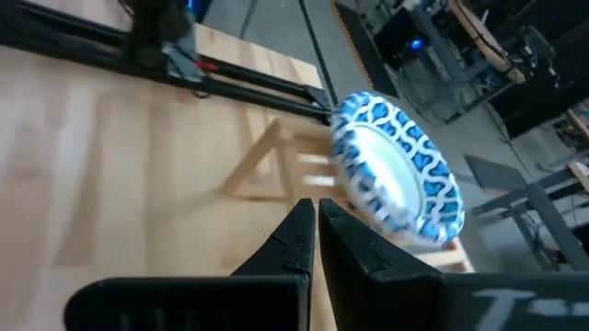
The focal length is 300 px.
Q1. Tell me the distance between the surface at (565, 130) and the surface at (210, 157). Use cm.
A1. 562.5 cm

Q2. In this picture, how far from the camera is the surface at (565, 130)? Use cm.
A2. 430.8 cm

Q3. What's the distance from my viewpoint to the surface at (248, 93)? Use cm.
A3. 54.7 cm

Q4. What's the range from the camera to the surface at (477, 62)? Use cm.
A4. 278.9 cm

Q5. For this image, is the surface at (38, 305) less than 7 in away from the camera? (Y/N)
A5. N

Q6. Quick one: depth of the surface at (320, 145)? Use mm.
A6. 336 mm

